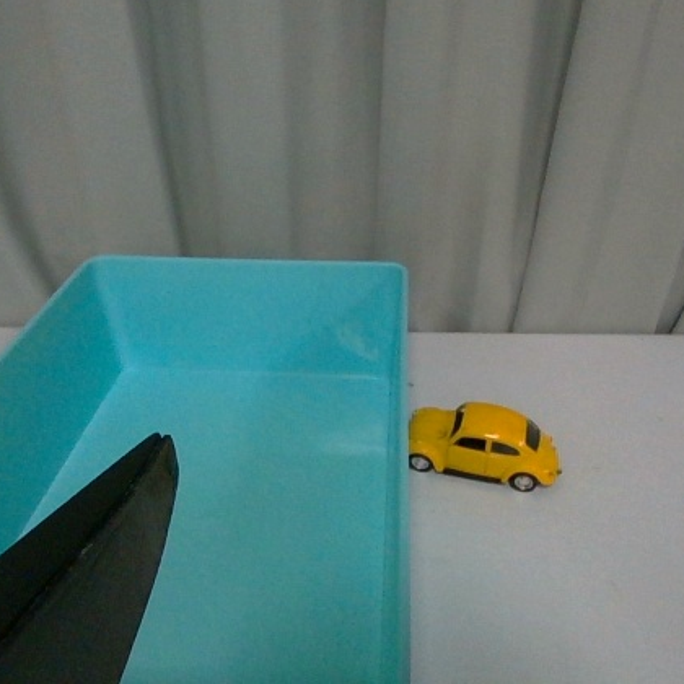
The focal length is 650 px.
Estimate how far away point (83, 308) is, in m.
0.47
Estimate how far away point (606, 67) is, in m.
0.44
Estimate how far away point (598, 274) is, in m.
0.55
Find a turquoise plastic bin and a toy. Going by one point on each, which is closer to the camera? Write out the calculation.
Turquoise plastic bin: at (266, 365), depth ≈ 52.5 cm
Toy: at (479, 440), depth ≈ 42.0 cm
Compare the depths: 42.0 < 52.5
Closer to the camera: toy
